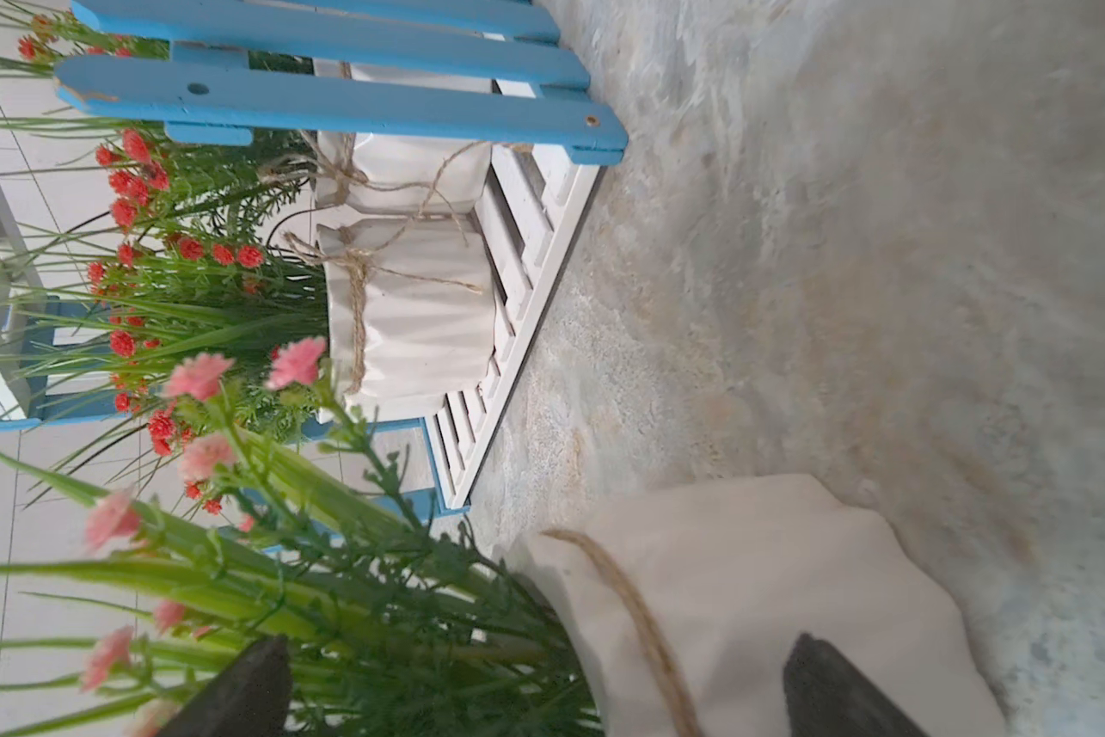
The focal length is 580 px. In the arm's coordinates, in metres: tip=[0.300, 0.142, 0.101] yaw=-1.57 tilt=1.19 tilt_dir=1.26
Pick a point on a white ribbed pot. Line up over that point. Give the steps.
White ribbed pot: at (427, 300)
Spot straight below the gripper: (881, 556)
Error right in the image ≈ -0.203 m
Error up in the image ≈ 0.030 m
Image right, in the arm's axes = (cos(yaw), sin(yaw)) = (cos(-1.57), sin(-1.57)) = (0.001, -1.000)
Image up, in the arm's axes = (-sin(yaw), cos(yaw)) = (1.000, 0.001)
Move = error right × image right + error up × image up = -0.203 × (0.001, -1.000) + 0.030 × (1.000, 0.001) = (0.030, 0.203) m
Target = tip + move = (0.300, 0.142) + (0.030, 0.203) = (0.330, 0.345) m
Length of the move = √(0.030² + 0.203²) = 0.205 m
Lined up before the move (within 0.02 m)? 0.205 ≥ 0.02, so no
